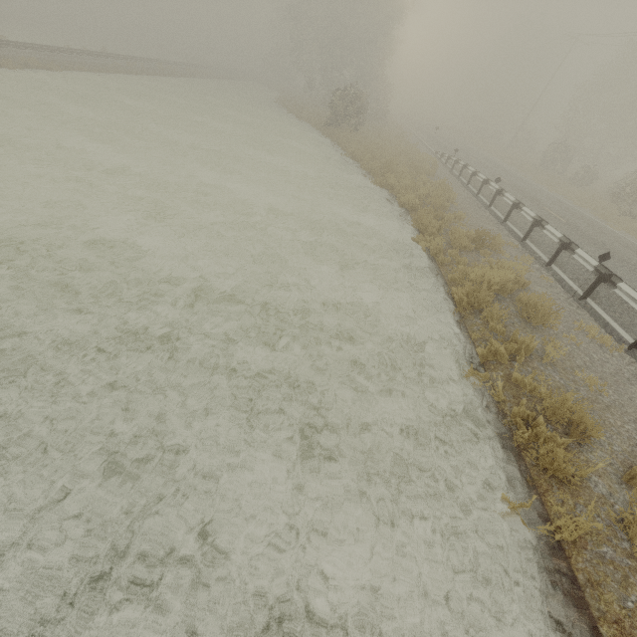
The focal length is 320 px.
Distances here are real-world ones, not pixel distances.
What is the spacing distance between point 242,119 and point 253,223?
60.4ft

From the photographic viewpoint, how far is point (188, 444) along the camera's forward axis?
4117 millimetres

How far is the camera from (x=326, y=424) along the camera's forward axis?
15.5 ft

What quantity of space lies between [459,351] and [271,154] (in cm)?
1524

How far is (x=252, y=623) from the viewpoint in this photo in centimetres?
293

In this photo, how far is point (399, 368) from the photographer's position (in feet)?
19.4

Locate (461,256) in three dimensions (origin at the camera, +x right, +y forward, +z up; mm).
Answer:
(4365, 9734, 1901)

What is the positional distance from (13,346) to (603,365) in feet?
34.5

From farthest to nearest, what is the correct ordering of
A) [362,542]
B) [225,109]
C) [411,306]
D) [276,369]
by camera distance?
1. [225,109]
2. [411,306]
3. [276,369]
4. [362,542]

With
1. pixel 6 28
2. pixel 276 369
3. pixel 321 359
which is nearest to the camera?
pixel 276 369

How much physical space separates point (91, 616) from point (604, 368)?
870 cm

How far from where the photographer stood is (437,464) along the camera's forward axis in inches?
177

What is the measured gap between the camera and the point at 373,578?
3.35m

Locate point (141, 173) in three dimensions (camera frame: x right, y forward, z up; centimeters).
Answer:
(-628, 1133, 515)

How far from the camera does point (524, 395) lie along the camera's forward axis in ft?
17.6

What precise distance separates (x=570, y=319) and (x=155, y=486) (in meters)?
9.26

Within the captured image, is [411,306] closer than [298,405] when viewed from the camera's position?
No

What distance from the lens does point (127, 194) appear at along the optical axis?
32.0 ft

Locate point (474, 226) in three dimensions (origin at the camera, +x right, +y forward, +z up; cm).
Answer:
(611, 1248, 361)

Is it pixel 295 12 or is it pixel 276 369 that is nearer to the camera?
pixel 276 369

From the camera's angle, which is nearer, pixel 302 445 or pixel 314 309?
pixel 302 445
